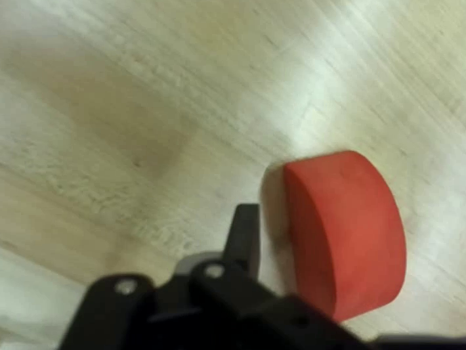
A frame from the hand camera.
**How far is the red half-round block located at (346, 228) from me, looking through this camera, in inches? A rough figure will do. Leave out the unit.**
8

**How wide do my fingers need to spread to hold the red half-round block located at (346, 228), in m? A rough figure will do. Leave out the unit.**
0.05

